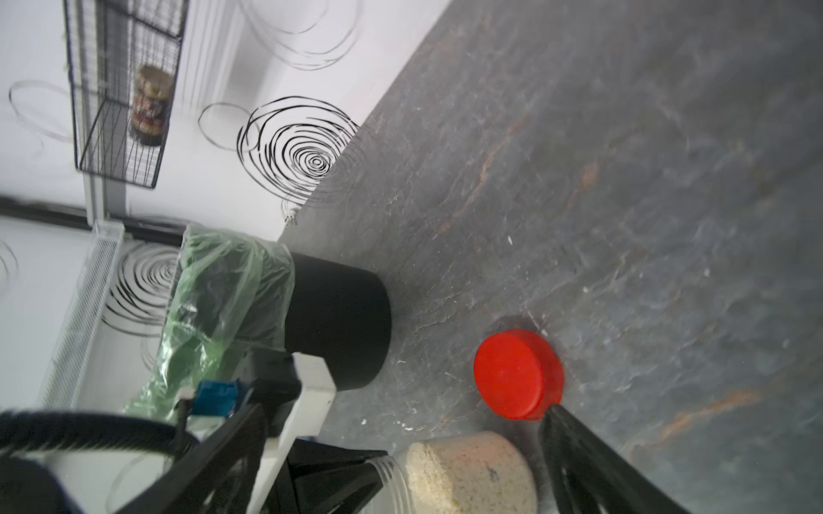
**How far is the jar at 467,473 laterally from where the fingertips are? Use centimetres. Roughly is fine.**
right: 5 cm

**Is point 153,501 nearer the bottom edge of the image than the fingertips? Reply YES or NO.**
YES

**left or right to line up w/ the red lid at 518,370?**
right

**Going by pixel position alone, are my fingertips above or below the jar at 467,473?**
above

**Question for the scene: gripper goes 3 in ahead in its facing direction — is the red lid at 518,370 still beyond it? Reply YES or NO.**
YES

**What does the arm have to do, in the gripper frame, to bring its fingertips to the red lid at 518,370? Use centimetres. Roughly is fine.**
right: 9 cm, down: 10 cm and forward: 11 cm

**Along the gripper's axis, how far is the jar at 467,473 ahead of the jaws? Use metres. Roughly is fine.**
approx. 0.06 m

